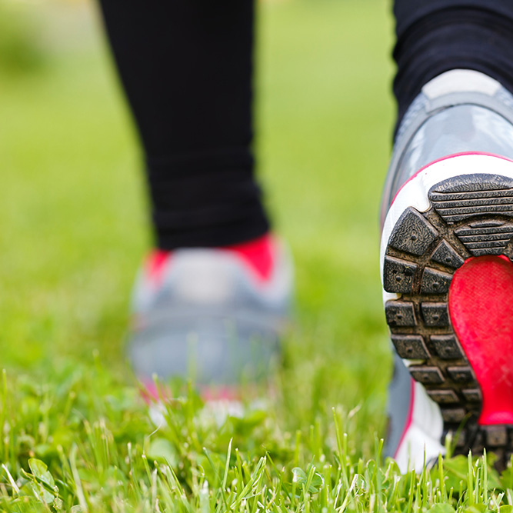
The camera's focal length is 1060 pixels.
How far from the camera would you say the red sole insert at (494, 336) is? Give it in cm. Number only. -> 42.4
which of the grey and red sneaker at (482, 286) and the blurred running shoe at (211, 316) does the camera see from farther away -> blurred running shoe
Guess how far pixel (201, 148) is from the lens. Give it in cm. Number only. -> 59.7
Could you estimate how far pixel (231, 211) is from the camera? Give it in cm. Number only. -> 61.8
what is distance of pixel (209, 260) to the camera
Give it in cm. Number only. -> 60.9
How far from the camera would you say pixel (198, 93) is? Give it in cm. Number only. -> 58.6
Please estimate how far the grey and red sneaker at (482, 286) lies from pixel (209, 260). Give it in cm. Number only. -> 23.7
